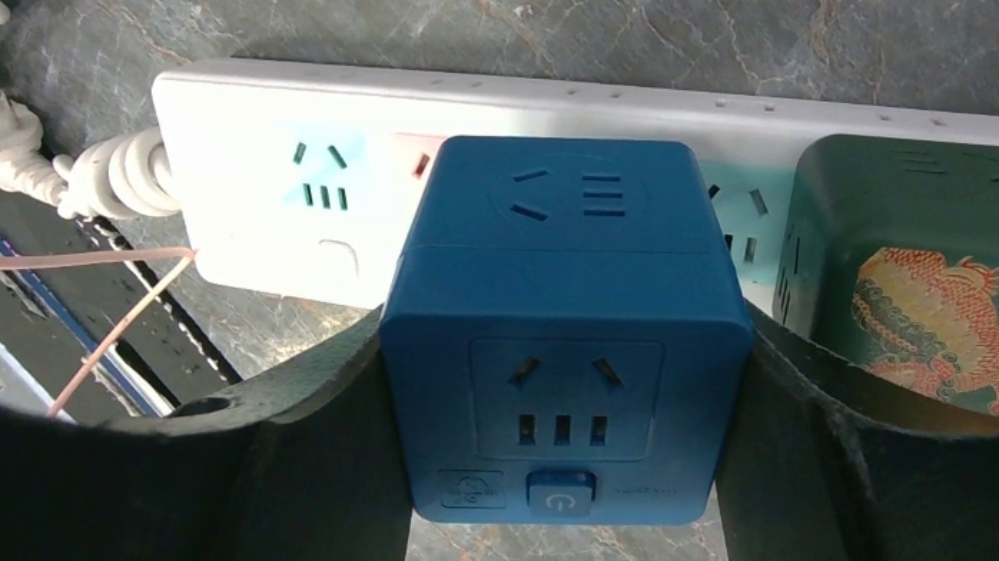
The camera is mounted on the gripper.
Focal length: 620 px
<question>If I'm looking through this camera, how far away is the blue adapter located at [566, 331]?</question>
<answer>About 9.6 cm.</answer>
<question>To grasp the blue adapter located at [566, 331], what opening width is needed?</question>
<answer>I'd put it at 5.8 cm.</answer>
